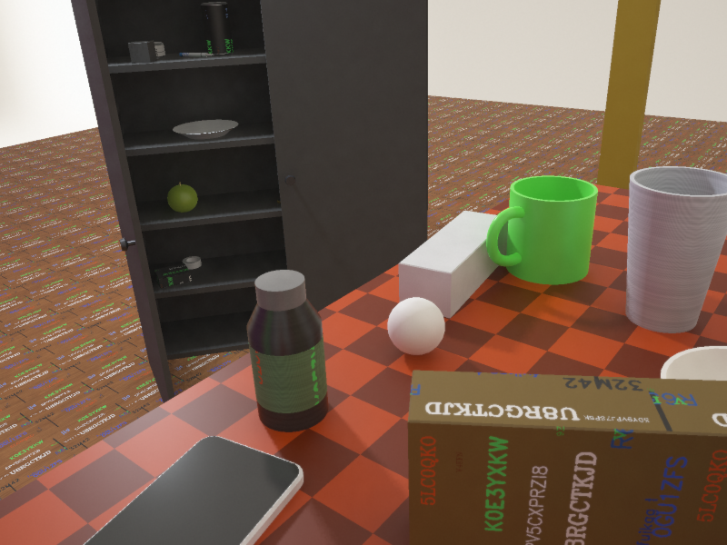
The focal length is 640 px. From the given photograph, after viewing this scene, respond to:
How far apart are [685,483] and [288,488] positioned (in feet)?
0.646

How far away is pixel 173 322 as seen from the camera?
200.8 centimetres

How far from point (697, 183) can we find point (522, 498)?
1.089 ft

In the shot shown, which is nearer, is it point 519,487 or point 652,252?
point 519,487

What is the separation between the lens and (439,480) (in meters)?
0.283

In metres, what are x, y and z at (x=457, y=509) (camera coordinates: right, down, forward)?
(0.042, 0.107, 0.289)

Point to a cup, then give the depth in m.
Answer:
[672, 244], 0.459 m

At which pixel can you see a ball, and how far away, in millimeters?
[416, 326], 457 millimeters

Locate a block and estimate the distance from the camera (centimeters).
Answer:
(451, 262), 52.9 centimeters

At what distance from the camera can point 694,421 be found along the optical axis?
10.38 inches

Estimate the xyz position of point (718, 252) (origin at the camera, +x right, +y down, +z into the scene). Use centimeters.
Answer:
(25.9, -1.4, 46.8)

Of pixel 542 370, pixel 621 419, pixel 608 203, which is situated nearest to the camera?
pixel 621 419

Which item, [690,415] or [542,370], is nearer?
[690,415]

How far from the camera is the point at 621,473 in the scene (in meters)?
0.270

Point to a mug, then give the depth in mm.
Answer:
(546, 230), 558 mm

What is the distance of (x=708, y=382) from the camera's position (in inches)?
11.29

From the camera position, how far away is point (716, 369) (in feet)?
1.354

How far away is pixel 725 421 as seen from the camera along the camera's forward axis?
0.262 meters

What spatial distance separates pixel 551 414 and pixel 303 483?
159 mm

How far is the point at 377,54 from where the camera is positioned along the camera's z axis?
159.6 cm

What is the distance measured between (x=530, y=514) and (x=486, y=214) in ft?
1.258
